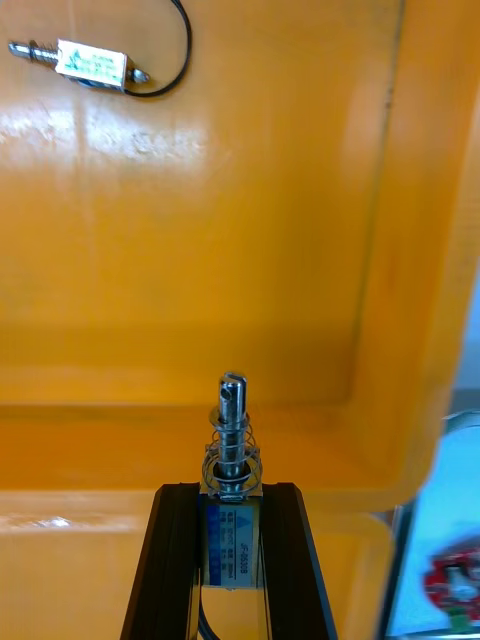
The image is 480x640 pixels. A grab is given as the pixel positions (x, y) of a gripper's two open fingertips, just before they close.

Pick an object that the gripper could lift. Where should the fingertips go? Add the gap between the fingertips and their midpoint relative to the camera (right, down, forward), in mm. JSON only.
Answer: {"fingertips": [[104, 116], [111, 28]], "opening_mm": 37, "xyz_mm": [-57, -111, 182]}

